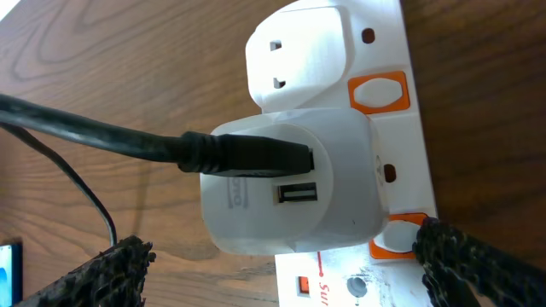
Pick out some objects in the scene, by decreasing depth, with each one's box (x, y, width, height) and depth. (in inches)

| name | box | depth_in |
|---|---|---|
| white power strip | [247, 0, 190, 307] | 4.5 |
| white USB charger | [200, 108, 188, 147] | 3.1 |
| black USB cable | [0, 94, 313, 151] | 2.3 |

